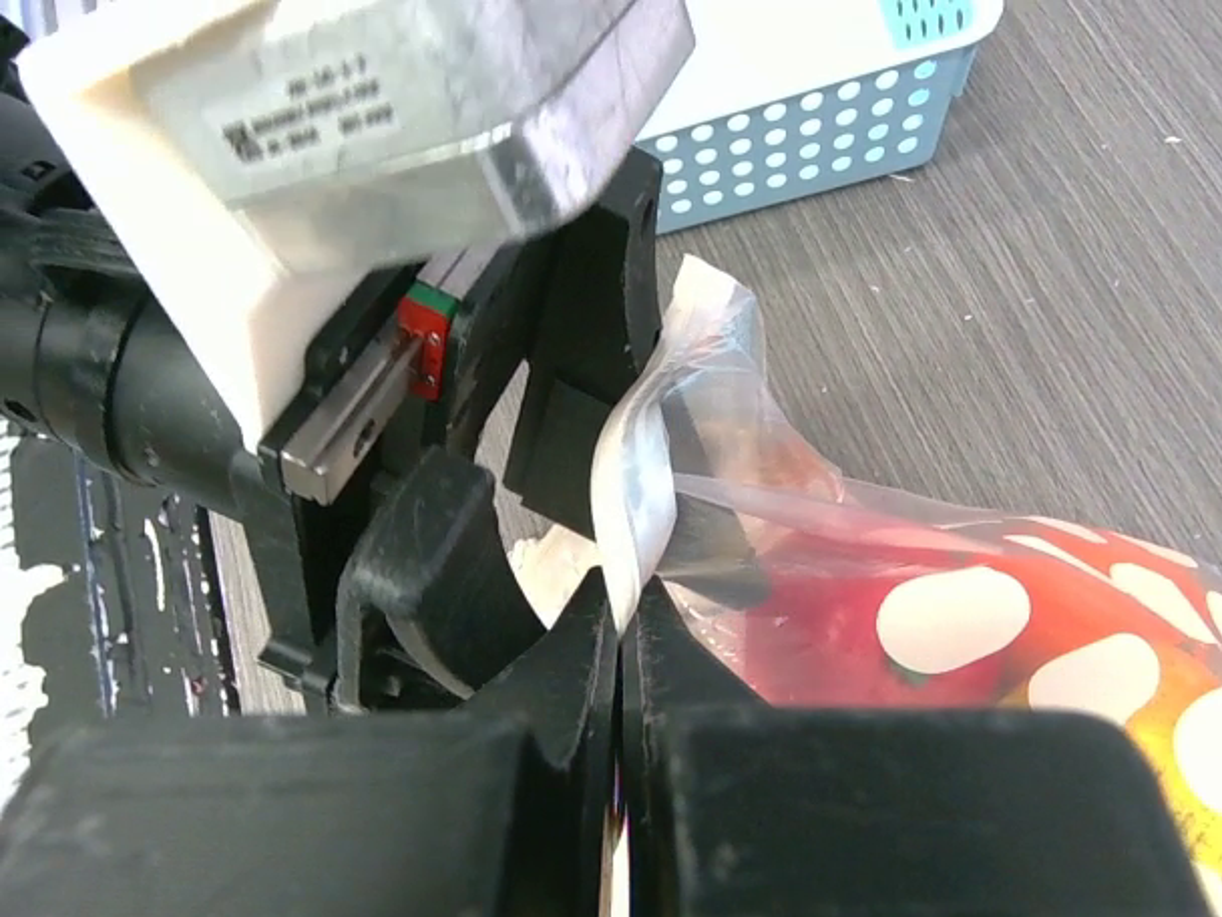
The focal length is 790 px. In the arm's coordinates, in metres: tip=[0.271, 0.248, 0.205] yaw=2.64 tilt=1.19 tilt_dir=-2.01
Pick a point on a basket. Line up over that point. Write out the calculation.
Basket: pixel (800, 99)
Spot straight below the gripper: (620, 586)
Error right in the image ≈ 0.053 m
Error up in the image ≈ 0.209 m
Image right, in the arm's axes = (cos(yaw), sin(yaw)) = (cos(2.64), sin(2.64)) = (-0.877, 0.481)
Image up, in the arm's axes = (-sin(yaw), cos(yaw)) = (-0.481, -0.877)
Move = error right × image right + error up × image up = 0.053 × (-0.877, 0.481) + 0.209 × (-0.481, -0.877) = (-0.147, -0.158) m
Goal = tip + move = (0.271, 0.248) + (-0.147, -0.158) = (0.124, 0.090) m
Distance to move = √((-0.147)² + (-0.158)²) = 0.216 m
Lined up before the move (within 0.02 m)? 0.216 ≥ 0.02, so no
